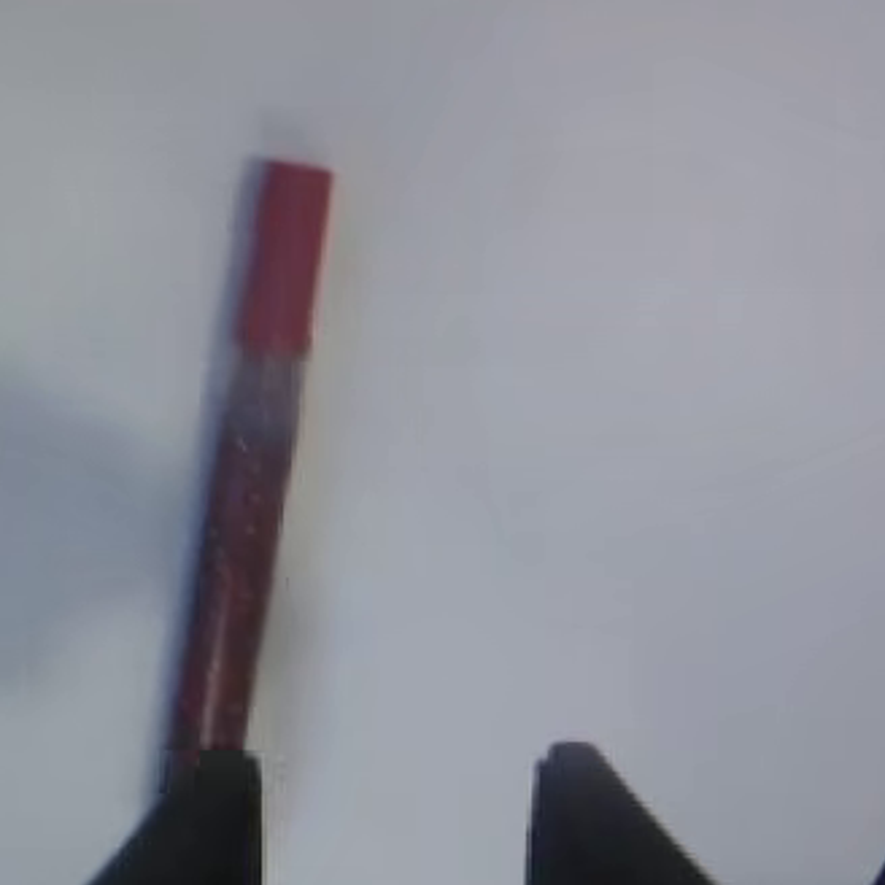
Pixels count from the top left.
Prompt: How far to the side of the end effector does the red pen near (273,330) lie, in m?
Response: 0.019 left

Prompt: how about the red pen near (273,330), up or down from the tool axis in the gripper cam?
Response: up

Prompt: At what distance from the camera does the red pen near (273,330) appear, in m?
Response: 0.215

